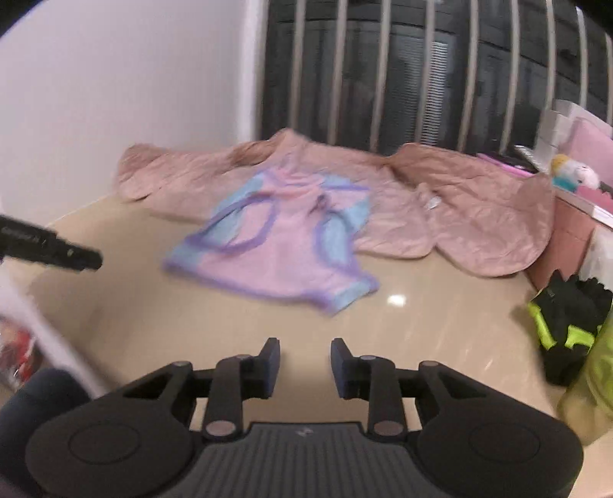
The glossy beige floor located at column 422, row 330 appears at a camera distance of 24.5 centimeters.
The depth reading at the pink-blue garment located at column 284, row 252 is 34.1 centimeters.
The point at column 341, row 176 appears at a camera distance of 66.6 centimeters.
